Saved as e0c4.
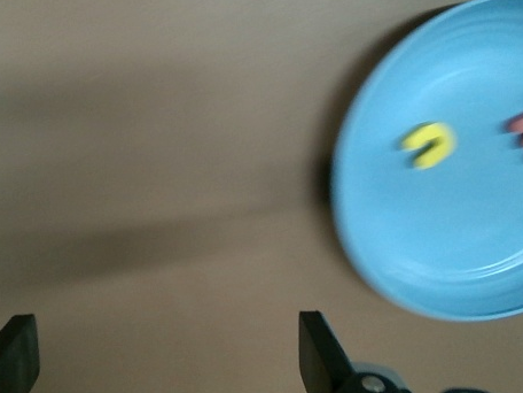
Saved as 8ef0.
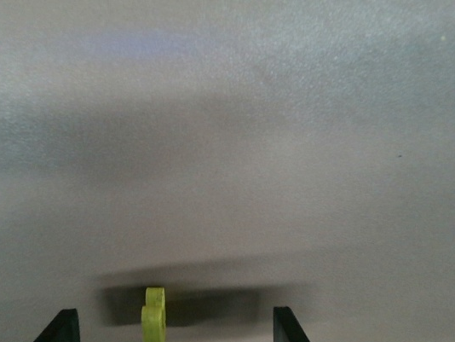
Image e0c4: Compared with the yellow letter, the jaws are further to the left in the image.
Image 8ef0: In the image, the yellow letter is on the left.
